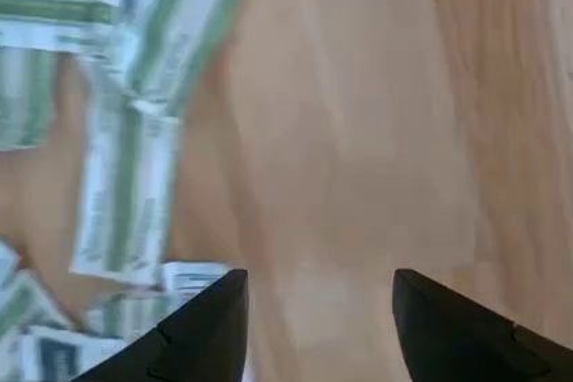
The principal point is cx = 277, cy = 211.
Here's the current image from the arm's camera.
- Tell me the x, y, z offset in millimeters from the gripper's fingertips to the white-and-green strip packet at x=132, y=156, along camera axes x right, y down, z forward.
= (-69, -38, 60)
